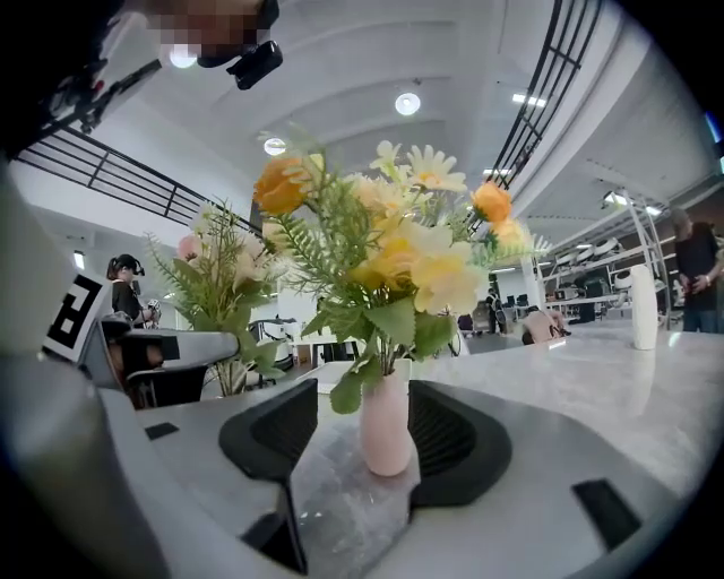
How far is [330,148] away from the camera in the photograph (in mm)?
4489

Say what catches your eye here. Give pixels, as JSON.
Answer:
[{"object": "small pink vase", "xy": [385, 424]}]
